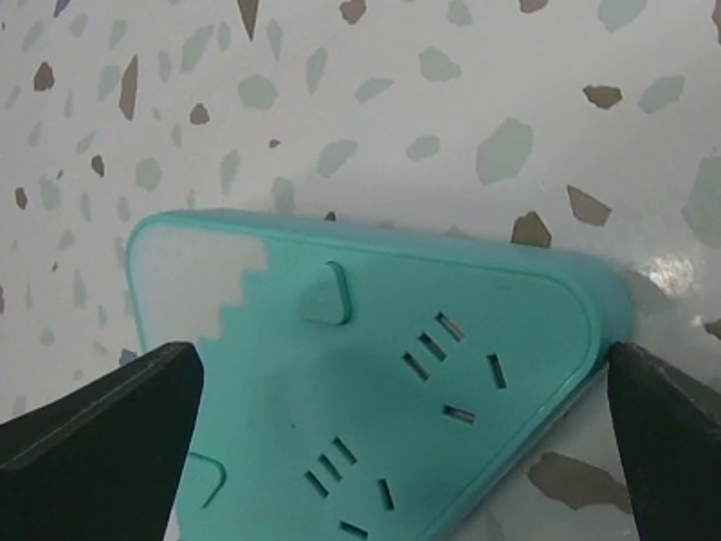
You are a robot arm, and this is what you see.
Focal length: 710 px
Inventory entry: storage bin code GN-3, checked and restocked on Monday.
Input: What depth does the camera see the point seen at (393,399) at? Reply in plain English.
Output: 0.158 m, roughly.
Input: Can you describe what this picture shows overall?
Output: A teal plastic object with rounded corners, small slots and raised rounded triangular shapes lies on a pale speckled surface, with a lighter stepped patch at one end. Two dark gripper fingers reach in from the left and right edges, on either side of it.
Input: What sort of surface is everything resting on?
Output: A white terrazzo-patterned surface.
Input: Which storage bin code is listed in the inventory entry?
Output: The storage bin code listed is GN-3.
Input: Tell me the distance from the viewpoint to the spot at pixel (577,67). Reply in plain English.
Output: Somewhere near 0.174 m.
